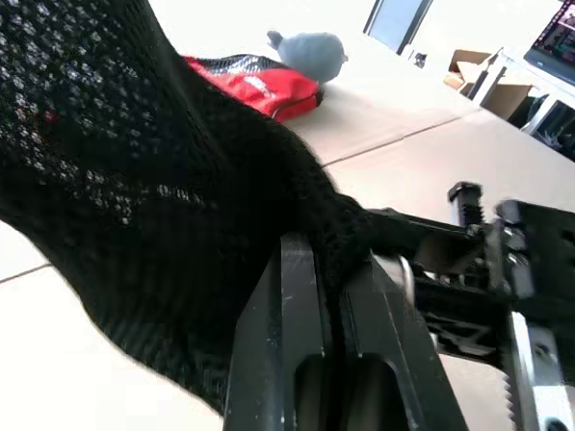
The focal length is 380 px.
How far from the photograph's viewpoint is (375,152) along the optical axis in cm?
38.8

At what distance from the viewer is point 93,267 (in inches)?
3.44

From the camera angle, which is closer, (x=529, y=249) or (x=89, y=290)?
(x=89, y=290)

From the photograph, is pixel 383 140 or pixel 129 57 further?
pixel 383 140

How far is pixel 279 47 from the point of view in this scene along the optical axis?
0.46 m

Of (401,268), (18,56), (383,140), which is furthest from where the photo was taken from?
(383,140)

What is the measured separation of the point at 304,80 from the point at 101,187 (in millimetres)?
371

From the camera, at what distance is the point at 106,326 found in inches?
3.78

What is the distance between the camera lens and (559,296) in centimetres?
11.7

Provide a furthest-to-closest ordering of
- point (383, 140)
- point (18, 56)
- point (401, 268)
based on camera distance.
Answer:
1. point (383, 140)
2. point (401, 268)
3. point (18, 56)

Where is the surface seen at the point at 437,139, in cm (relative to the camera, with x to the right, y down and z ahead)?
(18.1, -9.1, 46.0)

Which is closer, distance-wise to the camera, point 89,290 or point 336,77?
point 89,290

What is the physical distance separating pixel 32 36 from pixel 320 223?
0.243ft

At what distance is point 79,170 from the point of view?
0.275 ft

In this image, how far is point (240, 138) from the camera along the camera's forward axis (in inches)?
3.94

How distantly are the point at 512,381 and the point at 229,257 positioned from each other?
87 millimetres

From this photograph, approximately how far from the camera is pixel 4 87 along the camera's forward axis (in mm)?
79

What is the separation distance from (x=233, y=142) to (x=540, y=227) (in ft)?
0.36

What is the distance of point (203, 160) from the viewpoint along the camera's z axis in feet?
0.31

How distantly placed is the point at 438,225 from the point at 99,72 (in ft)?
0.38

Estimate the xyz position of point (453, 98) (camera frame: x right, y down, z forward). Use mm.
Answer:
(255, -181, 588)

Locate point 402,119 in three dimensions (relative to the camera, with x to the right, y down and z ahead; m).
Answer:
(0.140, -0.117, 0.468)

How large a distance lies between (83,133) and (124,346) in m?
0.06
